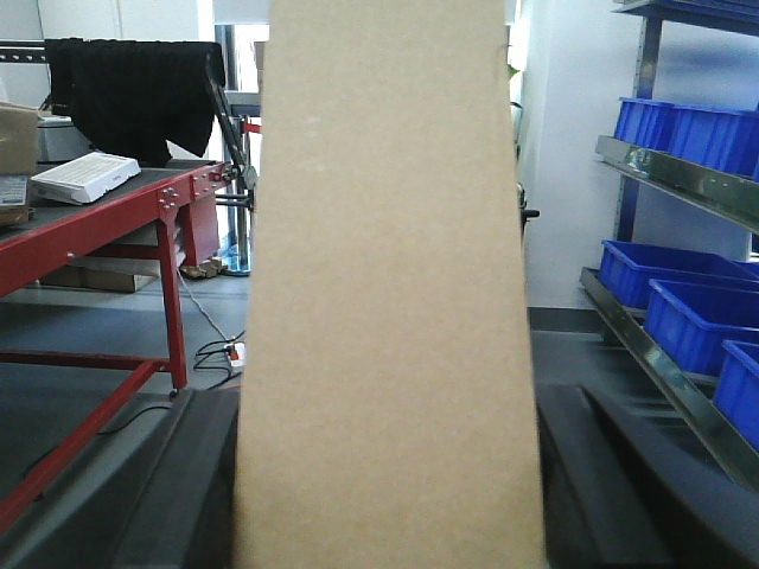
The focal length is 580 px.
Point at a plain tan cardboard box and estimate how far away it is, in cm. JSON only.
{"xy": [386, 236], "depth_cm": 9.1}
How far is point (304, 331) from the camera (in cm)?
8.7
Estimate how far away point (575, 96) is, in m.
2.185
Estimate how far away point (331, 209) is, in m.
0.092
